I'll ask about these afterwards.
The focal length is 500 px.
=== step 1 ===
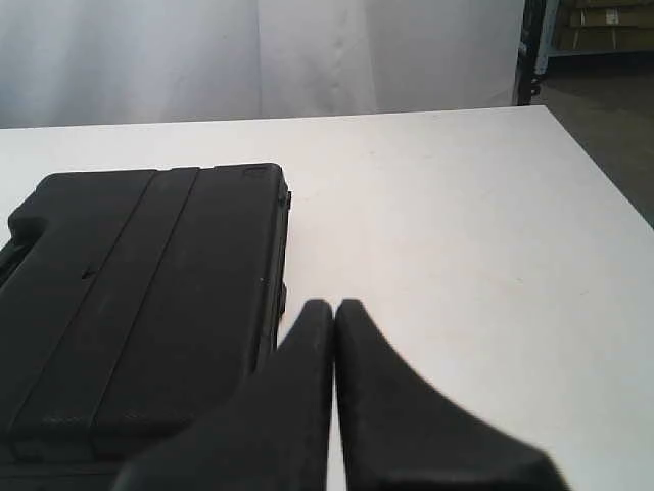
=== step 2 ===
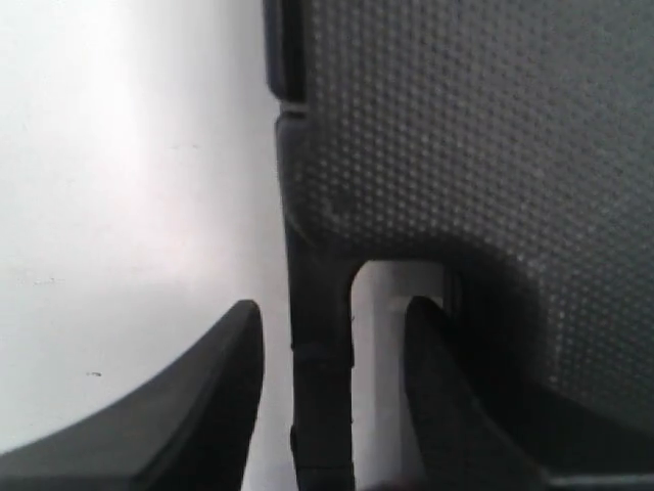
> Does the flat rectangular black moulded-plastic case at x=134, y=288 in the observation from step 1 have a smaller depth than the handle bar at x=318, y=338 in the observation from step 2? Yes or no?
No
